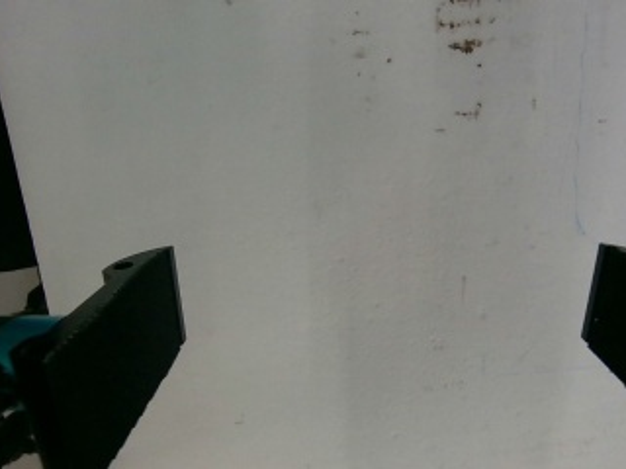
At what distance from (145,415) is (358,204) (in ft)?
0.60

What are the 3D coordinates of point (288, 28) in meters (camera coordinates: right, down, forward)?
(-0.012, -0.104, 0.214)

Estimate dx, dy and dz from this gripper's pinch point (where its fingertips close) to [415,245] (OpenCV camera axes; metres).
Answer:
(0.043, 0.000, 0.125)

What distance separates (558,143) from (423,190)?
7.8cm

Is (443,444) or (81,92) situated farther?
(443,444)

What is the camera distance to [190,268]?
0.24 metres

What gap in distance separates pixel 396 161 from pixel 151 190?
13.3 centimetres

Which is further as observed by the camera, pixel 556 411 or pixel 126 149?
pixel 556 411

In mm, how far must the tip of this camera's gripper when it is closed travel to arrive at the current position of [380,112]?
132

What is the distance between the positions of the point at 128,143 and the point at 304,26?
0.11 m

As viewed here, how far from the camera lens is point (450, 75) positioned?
0.22m

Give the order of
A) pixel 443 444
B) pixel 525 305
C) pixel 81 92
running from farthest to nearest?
1. pixel 443 444
2. pixel 525 305
3. pixel 81 92

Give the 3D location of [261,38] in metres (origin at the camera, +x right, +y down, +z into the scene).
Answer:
(-0.026, -0.099, 0.215)

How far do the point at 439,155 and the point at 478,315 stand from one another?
0.10 m

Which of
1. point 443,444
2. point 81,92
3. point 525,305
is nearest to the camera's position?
point 81,92

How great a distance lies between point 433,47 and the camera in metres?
0.21

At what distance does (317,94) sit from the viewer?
0.22 metres

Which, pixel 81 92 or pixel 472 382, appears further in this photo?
pixel 472 382

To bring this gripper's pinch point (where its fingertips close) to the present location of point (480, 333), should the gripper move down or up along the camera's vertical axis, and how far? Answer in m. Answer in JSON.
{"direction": "down", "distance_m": 0.053}

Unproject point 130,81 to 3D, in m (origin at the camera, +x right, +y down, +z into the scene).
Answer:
(-0.093, -0.079, 0.222)

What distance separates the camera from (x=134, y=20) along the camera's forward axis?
21.5 cm

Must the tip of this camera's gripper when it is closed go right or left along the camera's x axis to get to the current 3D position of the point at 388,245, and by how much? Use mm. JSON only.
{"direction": "right", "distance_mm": 28}

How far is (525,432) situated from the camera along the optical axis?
0.26 meters

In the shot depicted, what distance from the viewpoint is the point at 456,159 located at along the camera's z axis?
0.23m

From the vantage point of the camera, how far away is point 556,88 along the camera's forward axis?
0.22 metres

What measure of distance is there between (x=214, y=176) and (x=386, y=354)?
5.62 inches

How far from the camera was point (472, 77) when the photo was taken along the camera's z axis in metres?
0.22
